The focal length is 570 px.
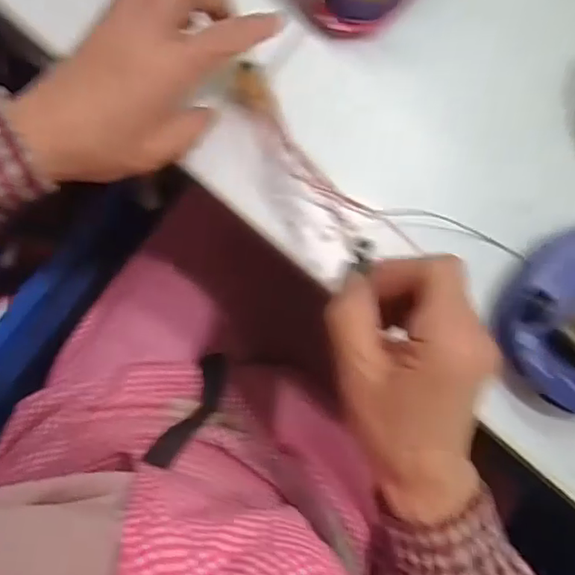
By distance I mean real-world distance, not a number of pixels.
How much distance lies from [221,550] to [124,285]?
322 millimetres

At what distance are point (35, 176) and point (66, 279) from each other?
1.132 ft

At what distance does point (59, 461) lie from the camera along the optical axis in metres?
0.391

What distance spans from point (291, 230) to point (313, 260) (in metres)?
0.023

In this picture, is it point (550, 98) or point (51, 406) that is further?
point (51, 406)

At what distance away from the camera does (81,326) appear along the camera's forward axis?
506 mm

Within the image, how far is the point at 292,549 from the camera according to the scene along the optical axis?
0.259 m

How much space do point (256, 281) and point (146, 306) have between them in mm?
104

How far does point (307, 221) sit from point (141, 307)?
0.220 meters

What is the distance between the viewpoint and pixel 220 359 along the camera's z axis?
47.8cm

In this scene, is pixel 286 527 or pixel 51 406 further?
pixel 51 406

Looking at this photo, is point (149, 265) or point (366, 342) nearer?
point (366, 342)

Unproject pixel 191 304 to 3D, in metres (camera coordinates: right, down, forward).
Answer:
(-0.091, 0.016, 0.515)

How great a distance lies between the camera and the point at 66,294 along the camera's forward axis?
0.599 meters

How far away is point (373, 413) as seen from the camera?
0.272 meters

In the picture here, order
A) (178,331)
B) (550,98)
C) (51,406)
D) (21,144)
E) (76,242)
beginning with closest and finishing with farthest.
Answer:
(21,144), (550,98), (51,406), (178,331), (76,242)

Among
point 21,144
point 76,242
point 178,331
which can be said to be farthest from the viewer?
point 76,242

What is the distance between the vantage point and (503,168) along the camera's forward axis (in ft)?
1.383

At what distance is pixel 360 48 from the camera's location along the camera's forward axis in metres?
0.439

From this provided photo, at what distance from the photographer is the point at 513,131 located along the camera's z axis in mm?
413

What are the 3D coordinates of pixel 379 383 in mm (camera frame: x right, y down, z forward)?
(41, 45, 270)

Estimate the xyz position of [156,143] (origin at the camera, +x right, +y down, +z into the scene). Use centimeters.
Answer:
(-7.1, -7.7, 29.7)

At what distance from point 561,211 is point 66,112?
31.7cm
